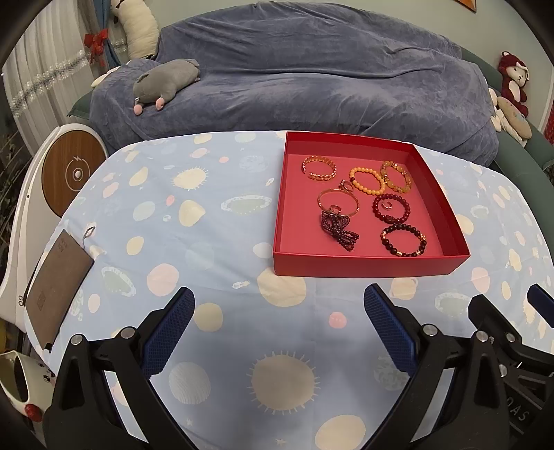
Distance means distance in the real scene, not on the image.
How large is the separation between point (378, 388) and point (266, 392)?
11.3cm

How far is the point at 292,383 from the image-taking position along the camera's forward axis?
0.163 metres

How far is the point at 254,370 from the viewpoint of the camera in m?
0.173

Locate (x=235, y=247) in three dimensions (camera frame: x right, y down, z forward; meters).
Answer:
(-0.052, 0.028, 0.259)

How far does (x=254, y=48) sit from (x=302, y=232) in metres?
1.176

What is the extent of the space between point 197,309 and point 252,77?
1.147 metres

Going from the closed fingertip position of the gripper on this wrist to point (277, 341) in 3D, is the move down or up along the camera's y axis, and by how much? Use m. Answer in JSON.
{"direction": "down", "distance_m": 0.082}

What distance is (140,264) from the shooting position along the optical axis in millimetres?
247

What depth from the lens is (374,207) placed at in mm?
288

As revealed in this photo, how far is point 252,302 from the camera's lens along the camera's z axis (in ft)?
0.714

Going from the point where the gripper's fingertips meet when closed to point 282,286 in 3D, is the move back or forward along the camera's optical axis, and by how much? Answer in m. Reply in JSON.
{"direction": "forward", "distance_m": 0.096}

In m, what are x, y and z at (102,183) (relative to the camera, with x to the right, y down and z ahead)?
(-0.420, -0.100, 0.378)

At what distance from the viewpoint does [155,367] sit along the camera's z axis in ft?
0.197

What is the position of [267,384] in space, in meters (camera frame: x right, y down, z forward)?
(-0.010, 0.154, 0.164)

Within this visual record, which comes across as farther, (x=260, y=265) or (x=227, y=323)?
(x=260, y=265)

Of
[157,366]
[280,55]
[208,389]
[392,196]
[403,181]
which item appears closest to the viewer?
[157,366]

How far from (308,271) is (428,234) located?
0.644ft

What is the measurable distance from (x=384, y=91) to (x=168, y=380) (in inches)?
47.87

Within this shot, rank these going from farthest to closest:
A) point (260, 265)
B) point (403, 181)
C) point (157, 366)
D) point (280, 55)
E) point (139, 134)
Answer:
point (280, 55) > point (139, 134) > point (403, 181) > point (260, 265) > point (157, 366)

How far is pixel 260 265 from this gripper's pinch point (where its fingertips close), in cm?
11.5

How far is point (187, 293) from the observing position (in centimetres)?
10.2

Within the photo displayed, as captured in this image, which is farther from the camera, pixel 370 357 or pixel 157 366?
pixel 370 357

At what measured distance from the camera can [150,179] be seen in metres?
0.358

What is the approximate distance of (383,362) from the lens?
166 mm

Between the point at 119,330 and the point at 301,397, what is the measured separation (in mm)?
227

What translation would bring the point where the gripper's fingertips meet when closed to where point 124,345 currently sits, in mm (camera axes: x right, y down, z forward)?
(-57, 10, -76)

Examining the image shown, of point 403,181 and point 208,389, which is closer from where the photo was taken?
point 208,389
